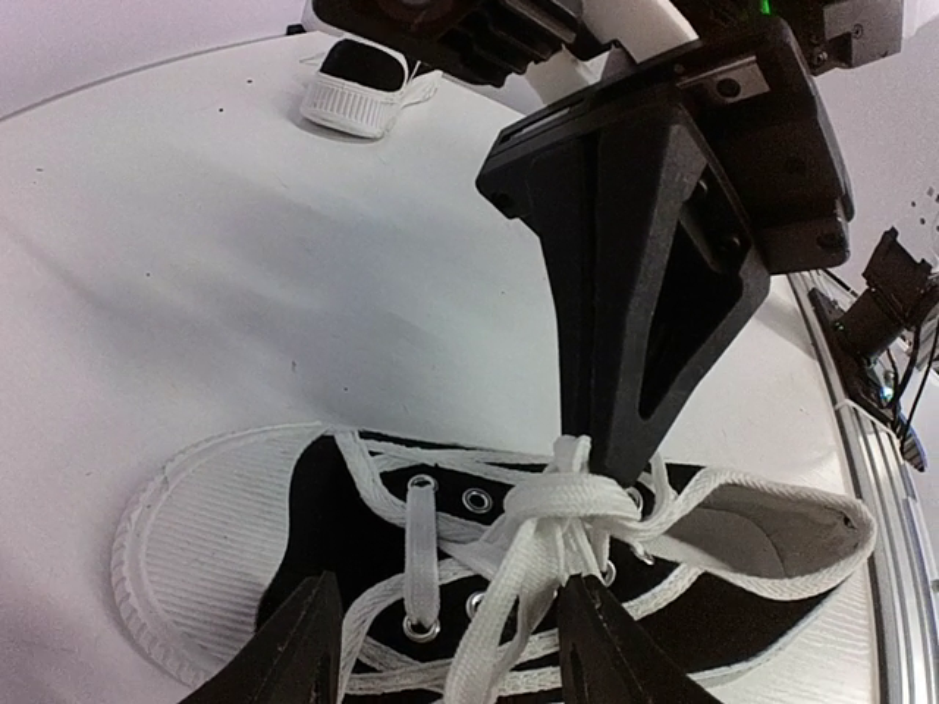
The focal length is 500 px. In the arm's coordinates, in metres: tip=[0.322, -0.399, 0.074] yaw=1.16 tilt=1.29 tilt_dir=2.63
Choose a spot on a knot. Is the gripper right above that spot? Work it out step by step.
Knot: at (611, 505)
Going straight down, the gripper lands at: (458, 595)
Offset right in the image ≈ 0.024 m
Offset up in the image ≈ 0.013 m
Image right, in the arm's axes = (cos(yaw), sin(yaw)) = (cos(1.16), sin(1.16)) = (0.399, 0.917)
Image up, in the arm's axes = (-sin(yaw), cos(yaw)) = (-0.917, 0.399)
Move = offset right × image right + offset up × image up = 0.024 × (0.399, 0.917) + 0.013 × (-0.917, 0.399) = (-0.002, 0.027) m
New position = tip + move = (0.322, -0.399) + (-0.002, 0.027) = (0.320, -0.372) m
Distance to move = √((-0.002)² + 0.027²) = 0.027 m
Lined up (within 0.02 m)? 0.027 ≥ 0.02, so no
